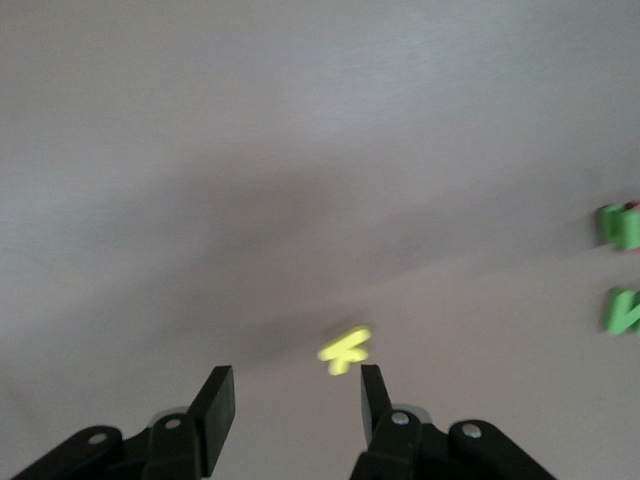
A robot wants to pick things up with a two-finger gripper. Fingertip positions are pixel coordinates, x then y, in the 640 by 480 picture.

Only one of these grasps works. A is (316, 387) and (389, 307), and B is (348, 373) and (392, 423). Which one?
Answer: A

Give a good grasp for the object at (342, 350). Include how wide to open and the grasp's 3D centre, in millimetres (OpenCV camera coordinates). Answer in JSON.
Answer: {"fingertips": [[331, 323], [367, 370]], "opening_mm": 45, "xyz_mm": [19, 72, 264]}

